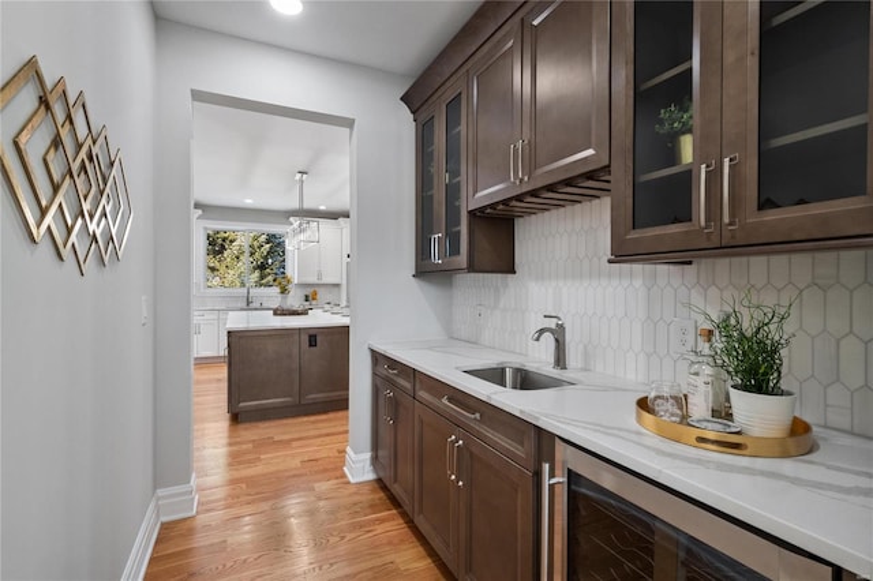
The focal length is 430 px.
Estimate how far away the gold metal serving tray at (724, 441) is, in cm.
95.8
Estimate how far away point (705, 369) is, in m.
1.119
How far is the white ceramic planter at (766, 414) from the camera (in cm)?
95.1
